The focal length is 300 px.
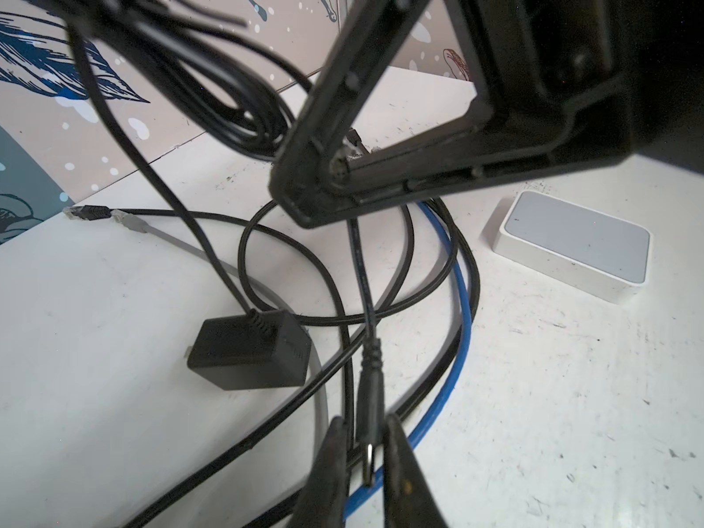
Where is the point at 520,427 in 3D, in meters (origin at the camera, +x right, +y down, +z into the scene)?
(0.101, 0.091, 0.175)

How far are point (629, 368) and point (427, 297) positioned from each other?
13.6cm

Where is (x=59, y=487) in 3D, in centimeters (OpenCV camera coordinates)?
(-16.4, 11.8, 17.5)

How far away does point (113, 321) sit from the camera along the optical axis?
243mm

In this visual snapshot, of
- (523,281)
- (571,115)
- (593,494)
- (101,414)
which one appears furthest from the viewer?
(523,281)

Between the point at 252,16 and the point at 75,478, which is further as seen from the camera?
the point at 252,16

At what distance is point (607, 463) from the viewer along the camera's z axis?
160mm

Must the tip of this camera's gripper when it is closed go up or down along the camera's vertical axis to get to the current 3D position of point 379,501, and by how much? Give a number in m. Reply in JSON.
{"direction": "down", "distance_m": 0.069}

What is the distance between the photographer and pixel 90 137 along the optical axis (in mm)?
373

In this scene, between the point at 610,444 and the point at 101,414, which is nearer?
the point at 610,444

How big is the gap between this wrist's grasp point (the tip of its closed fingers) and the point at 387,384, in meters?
0.106

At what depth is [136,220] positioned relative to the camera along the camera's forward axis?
0.308 m

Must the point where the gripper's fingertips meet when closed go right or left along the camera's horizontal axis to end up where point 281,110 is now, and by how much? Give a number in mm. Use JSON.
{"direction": "left", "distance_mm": 20}

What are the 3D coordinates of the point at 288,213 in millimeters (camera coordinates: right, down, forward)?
(-16, -12, 76)

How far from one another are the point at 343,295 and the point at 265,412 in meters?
0.095

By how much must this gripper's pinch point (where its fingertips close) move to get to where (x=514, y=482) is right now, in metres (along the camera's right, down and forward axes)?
(0.085, 0.061, 0.064)

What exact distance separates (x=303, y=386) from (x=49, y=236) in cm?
31.7

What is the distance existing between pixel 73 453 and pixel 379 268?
22.9 centimetres

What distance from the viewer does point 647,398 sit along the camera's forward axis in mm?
178

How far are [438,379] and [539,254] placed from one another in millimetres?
129

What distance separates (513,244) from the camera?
24.1 centimetres

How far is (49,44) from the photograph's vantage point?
32.1 cm

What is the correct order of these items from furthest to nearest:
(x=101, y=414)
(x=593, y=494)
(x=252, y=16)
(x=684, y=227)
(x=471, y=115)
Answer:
(x=252, y=16) → (x=684, y=227) → (x=101, y=414) → (x=593, y=494) → (x=471, y=115)

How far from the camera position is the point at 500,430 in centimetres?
17.5

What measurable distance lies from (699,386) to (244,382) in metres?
0.280

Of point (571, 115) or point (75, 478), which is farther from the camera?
point (75, 478)

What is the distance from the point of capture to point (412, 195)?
0.243 ft
